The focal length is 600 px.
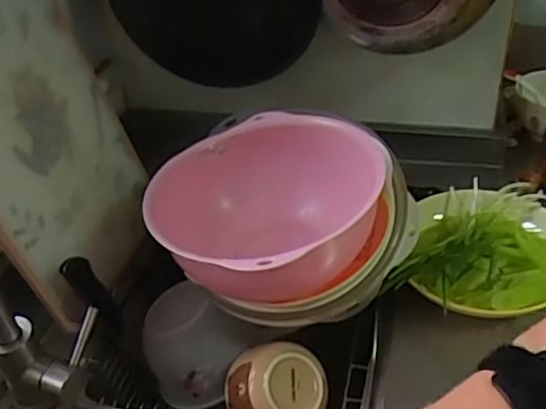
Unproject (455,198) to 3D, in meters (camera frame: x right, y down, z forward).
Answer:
(0.226, -0.007, 0.754)

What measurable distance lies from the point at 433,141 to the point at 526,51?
0.892 feet

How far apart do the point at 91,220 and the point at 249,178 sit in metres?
0.20

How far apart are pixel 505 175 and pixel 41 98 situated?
24.08 inches

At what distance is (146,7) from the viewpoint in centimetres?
79.0

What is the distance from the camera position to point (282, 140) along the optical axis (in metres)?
0.69

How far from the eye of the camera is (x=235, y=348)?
2.287 feet

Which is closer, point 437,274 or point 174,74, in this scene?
point 437,274

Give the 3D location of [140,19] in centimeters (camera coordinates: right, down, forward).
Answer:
(-17.6, -24.7, 80.3)

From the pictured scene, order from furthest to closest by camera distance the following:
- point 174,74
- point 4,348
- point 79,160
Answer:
point 174,74 → point 79,160 → point 4,348

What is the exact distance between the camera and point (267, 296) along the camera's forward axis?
23.00 inches

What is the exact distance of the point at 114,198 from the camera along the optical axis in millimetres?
755

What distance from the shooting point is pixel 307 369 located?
2.189 ft

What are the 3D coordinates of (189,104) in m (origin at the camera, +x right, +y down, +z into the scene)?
(-0.127, -0.152, 0.918)

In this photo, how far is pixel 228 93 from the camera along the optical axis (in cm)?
85.9

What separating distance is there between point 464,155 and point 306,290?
38.2 centimetres

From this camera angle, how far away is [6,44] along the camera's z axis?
617mm

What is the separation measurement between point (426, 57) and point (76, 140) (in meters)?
0.44

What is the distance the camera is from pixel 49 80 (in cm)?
67.0

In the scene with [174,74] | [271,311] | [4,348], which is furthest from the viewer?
[174,74]

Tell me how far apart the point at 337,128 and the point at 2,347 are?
16.06 inches

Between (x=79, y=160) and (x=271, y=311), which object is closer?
(x=271, y=311)

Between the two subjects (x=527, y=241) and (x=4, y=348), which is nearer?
(x=4, y=348)
